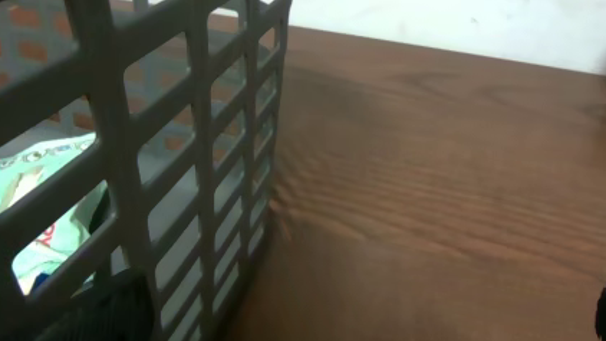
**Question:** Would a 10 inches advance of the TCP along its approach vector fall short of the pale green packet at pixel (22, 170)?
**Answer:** No.

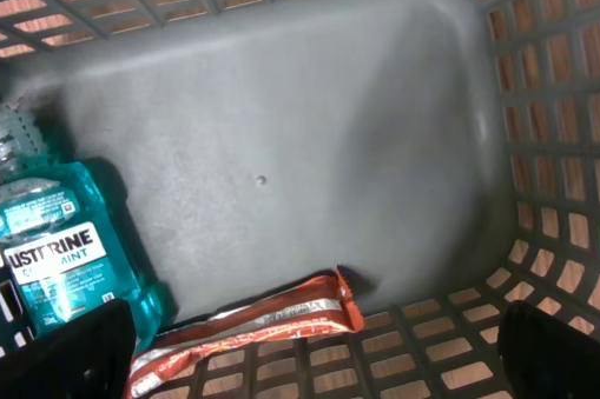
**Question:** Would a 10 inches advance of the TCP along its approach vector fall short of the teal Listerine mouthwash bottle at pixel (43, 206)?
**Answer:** No.

